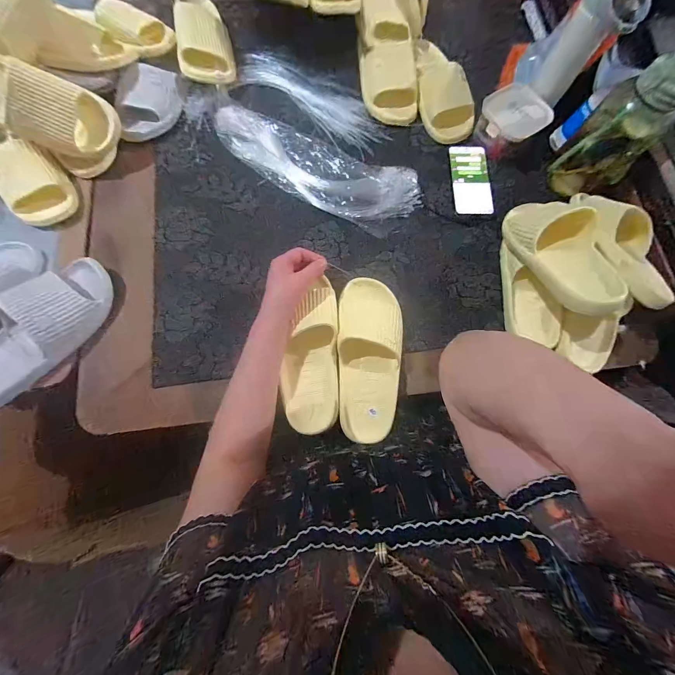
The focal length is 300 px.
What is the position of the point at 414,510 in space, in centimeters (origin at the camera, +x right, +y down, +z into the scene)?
(6.7, 14.9, 25.8)

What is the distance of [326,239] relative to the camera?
1.804 feet

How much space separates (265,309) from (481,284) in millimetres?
380

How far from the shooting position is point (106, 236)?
54.3 centimetres

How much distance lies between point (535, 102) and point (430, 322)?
1.508 ft

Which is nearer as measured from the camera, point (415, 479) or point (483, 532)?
point (483, 532)

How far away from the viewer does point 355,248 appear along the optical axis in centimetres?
55.0

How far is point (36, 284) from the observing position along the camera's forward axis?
0.453 meters

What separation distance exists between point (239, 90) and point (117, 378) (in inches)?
24.01

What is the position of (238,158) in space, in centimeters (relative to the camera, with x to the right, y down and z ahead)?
(-19.1, -34.6, 58.0)

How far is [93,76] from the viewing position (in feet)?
1.744

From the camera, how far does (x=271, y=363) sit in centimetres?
43.5

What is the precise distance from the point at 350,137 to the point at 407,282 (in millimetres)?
333

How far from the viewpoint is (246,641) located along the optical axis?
186 millimetres

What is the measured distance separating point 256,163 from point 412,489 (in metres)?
0.604

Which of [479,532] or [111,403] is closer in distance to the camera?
[479,532]

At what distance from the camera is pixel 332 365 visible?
18.46 inches

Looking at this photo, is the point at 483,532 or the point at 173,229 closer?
the point at 483,532

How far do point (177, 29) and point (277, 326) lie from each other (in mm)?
604

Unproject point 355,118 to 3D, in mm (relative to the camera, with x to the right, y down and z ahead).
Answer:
(38, -454, 621)

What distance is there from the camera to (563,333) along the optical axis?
1.612ft

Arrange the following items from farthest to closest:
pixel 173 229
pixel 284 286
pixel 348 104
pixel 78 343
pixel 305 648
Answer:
pixel 348 104, pixel 173 229, pixel 78 343, pixel 284 286, pixel 305 648

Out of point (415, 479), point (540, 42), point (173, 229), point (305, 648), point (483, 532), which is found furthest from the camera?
point (540, 42)
